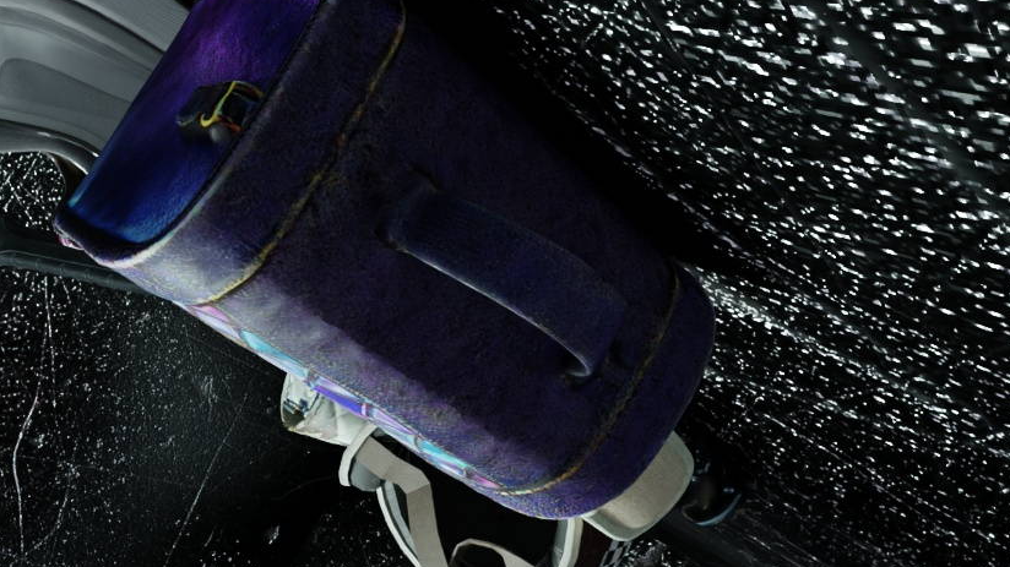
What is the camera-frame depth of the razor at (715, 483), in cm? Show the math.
Edge pixels: (706, 439), (706, 526)
Physical size across the line of sight ≈ 6.8 cm
Apparent size = 526 - 439 = 87 px
Focal length ≈ 1120 px
Distance = focal length · physical size / apparent size = 1120 · 6.8 / 87 = 87.5 cm
